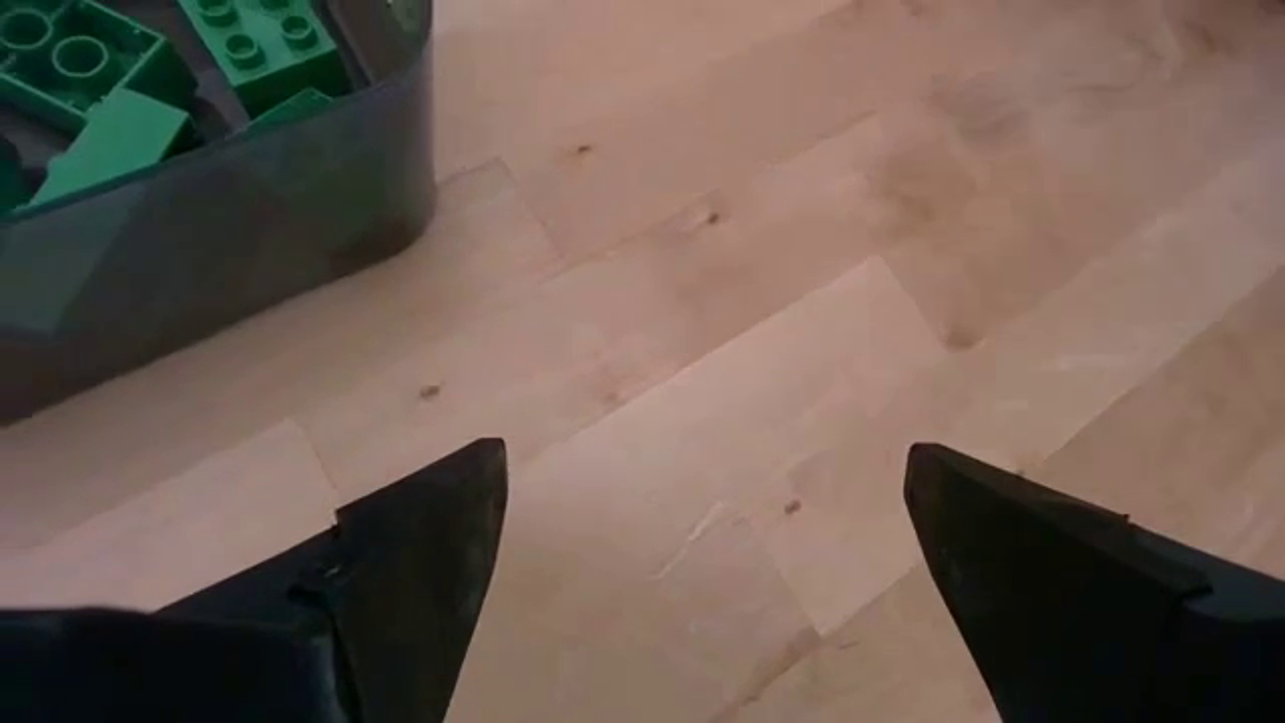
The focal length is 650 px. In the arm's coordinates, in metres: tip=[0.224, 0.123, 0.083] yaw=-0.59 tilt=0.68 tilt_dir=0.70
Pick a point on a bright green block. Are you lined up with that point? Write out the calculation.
Bright green block: pixel (135, 129)
Going straight down, the gripper lands at: (616, 521)
Offset right in the picture ≈ -0.134 m
Offset up in the picture ≈ 0.097 m
Picture right, in the arm's axes = (cos(yaw), sin(yaw)) = (cos(-0.59), sin(-0.59)) = (0.831, -0.556)
Picture up, in the arm's axes = (-sin(yaw), cos(yaw)) = (0.556, 0.831)
Move = offset right × picture right + offset up × picture up = -0.134 × (0.831, -0.556) + 0.097 × (0.556, 0.831) = (-0.057, 0.155) m
Goal = tip + move = (0.224, 0.123) + (-0.057, 0.155) = (0.167, 0.278) m
Distance to move = √((-0.057)² + 0.155²) = 0.165 m
Lined up (within 0.02 m)? 0.165 ≥ 0.02, so no
